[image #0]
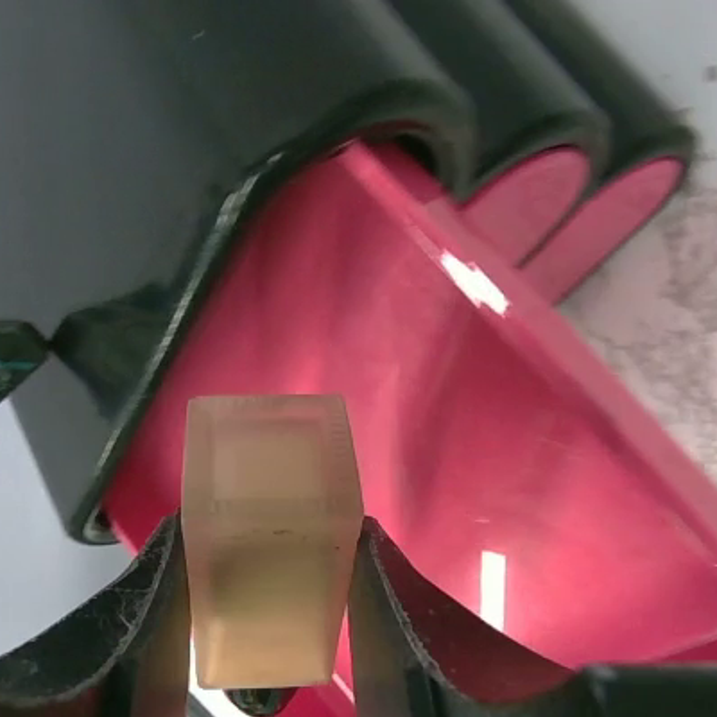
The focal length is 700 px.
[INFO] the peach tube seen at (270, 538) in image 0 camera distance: 11.9 centimeters
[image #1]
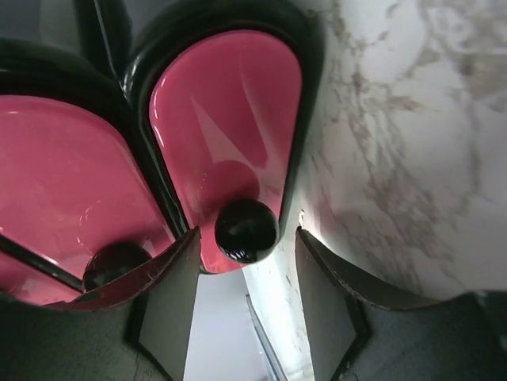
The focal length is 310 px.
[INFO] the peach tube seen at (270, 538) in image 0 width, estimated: 3.0 centimeters
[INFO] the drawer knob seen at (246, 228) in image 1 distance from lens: 13.5 centimeters
